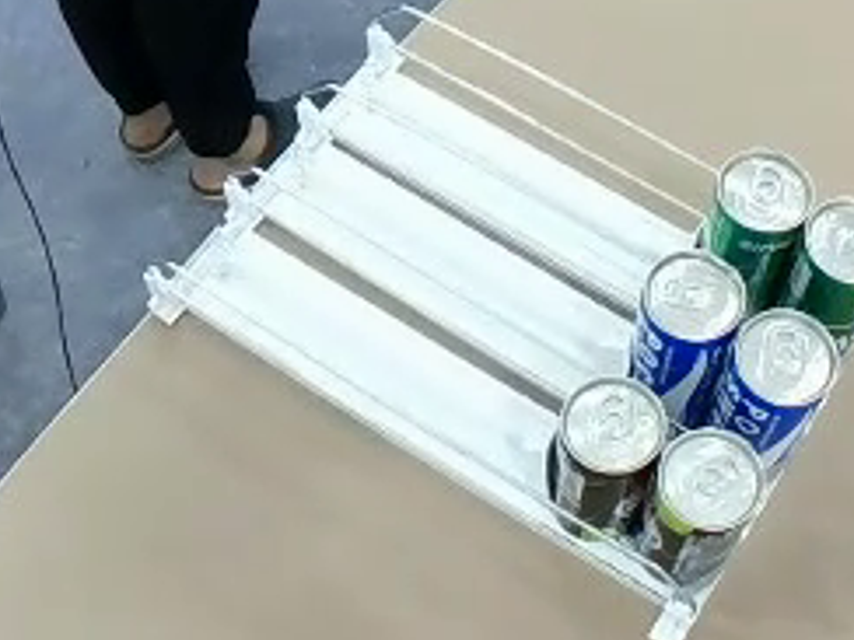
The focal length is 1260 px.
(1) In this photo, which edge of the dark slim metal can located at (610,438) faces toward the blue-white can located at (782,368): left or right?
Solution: right
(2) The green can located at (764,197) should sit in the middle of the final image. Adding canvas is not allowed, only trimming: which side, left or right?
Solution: left
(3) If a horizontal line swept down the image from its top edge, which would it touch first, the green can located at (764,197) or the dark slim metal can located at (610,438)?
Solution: the green can
